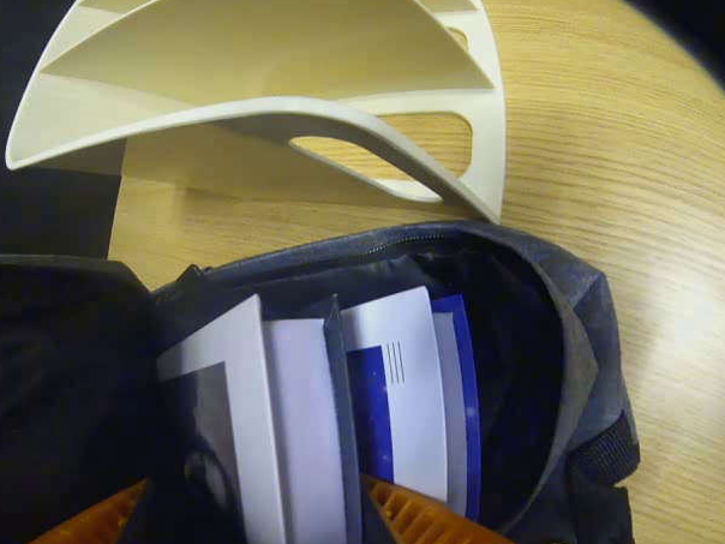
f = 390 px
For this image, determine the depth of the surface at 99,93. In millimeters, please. Approx. 201 mm
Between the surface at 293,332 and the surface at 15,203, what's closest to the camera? The surface at 293,332
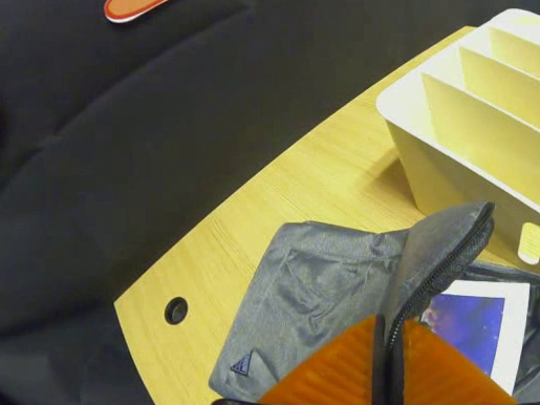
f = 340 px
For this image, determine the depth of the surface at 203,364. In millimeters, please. Approx. 458 mm
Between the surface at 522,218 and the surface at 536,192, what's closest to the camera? The surface at 522,218
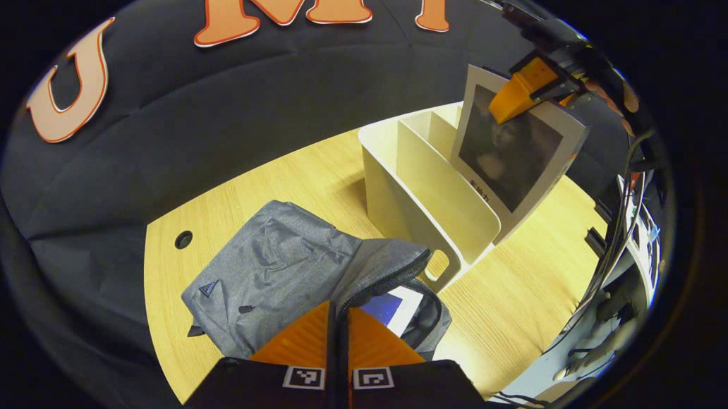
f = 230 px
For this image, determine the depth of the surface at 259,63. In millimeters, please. Approx. 329 mm
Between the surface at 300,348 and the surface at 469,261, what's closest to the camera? The surface at 300,348
